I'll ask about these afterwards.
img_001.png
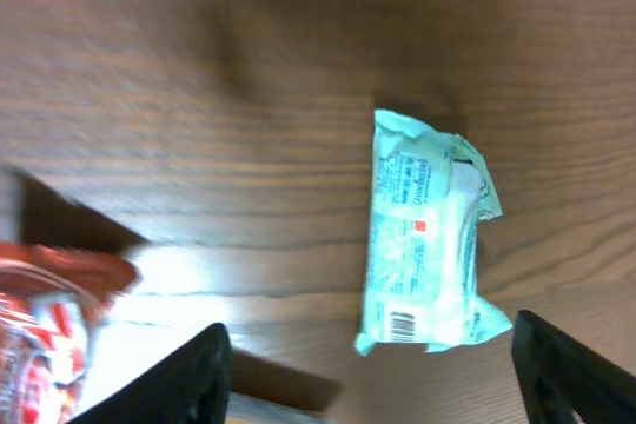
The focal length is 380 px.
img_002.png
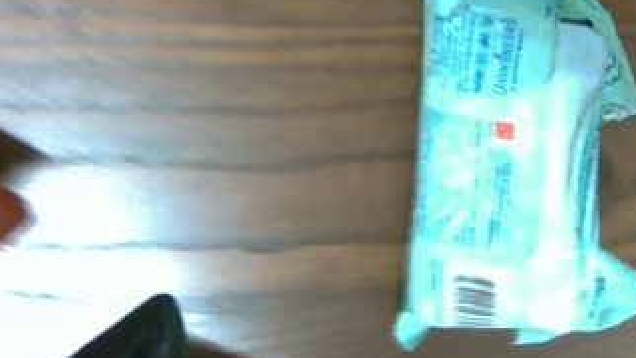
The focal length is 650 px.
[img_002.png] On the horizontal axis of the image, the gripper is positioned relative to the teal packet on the left.
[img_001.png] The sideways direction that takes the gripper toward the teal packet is right.
